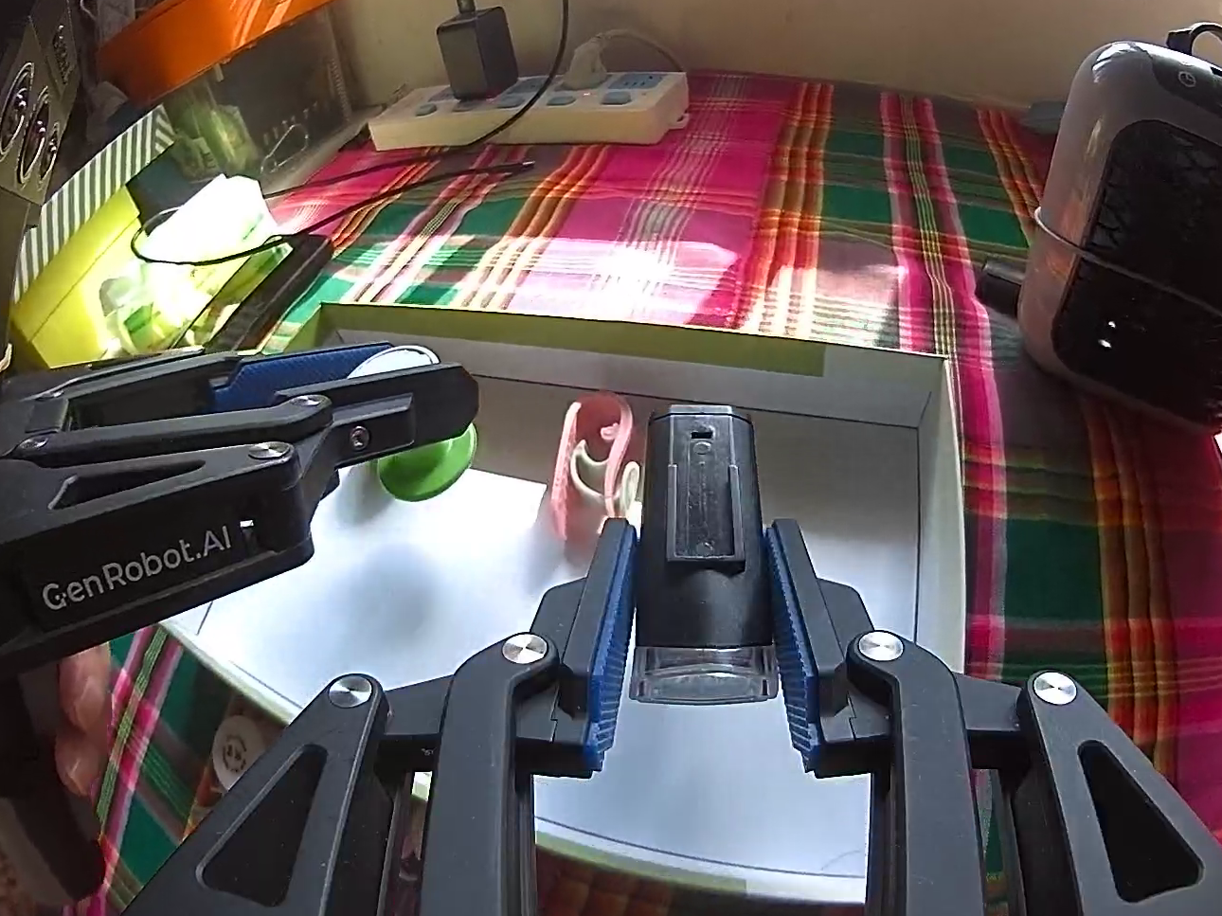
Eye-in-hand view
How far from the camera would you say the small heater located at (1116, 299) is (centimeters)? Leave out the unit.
15.5

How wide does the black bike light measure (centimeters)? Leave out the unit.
2.4

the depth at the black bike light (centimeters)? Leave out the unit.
10.4

